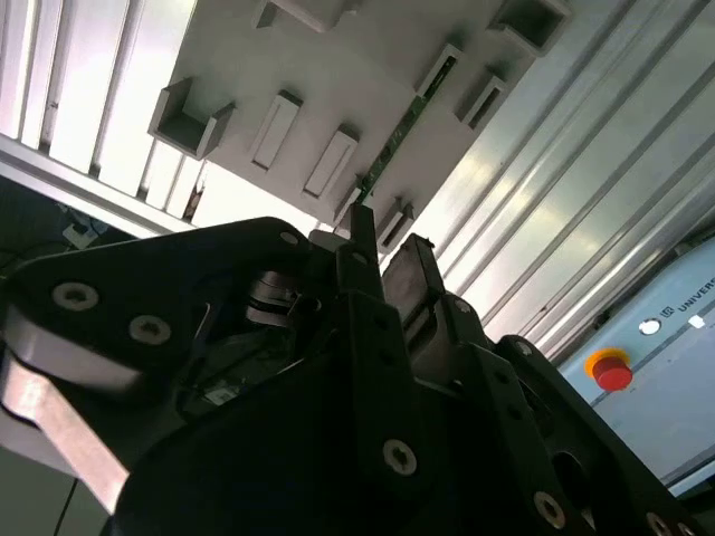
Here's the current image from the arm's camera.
What's the depth of the stick at pixel 404,126 in this frame? (Unit: centimetres)
about 31.5 centimetres
Distance of the spot at 112,229 from the lens? (Unit: centimetres)
about 125.9 centimetres
What is the distance between the camera and the spot at 294,384? (Unit: centimetres)
about 7.9 centimetres
